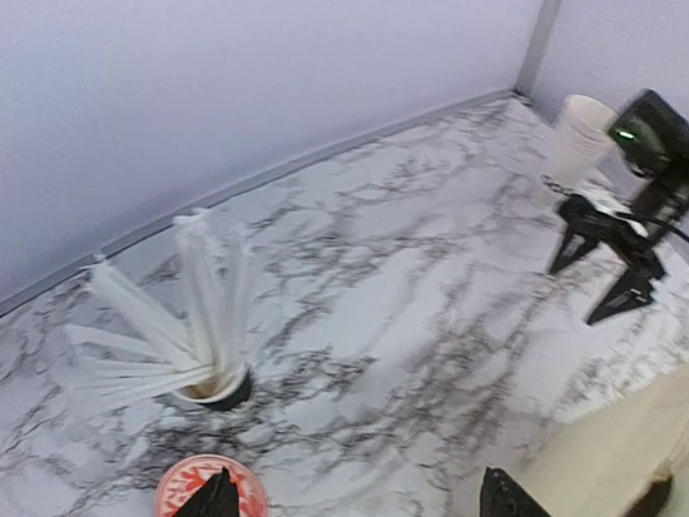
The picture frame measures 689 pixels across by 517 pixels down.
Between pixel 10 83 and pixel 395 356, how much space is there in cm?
55.0

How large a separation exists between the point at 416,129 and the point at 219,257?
512 millimetres

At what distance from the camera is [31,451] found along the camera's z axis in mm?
399

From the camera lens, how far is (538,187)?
0.648 m

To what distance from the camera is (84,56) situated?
0.377m

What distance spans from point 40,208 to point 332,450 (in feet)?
1.609

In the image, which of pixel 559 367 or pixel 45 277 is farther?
pixel 45 277

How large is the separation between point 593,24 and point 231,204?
72.9 cm

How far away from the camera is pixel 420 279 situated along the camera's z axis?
546 mm

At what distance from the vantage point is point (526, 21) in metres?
0.691

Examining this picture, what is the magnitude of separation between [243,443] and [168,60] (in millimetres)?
453

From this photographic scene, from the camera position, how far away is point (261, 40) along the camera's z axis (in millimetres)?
489

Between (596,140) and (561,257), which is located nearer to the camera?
(561,257)

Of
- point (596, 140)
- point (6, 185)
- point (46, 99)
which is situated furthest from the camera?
point (596, 140)

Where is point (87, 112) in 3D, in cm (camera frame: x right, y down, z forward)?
(-31.0, -17.9, 42.7)

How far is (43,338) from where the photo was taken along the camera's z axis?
0.485 meters

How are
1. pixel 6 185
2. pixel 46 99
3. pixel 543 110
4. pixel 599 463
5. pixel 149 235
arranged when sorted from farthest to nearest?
pixel 543 110, pixel 149 235, pixel 6 185, pixel 46 99, pixel 599 463

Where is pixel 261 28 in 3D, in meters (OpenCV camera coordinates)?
(-0.106, -0.292, 0.476)

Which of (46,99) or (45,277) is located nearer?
(46,99)

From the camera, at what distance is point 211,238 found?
0.315 meters

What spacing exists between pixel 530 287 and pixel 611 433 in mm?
287

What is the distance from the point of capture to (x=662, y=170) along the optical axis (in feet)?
1.109

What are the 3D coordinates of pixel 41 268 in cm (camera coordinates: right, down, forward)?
(-46.7, 1.1, 54.0)
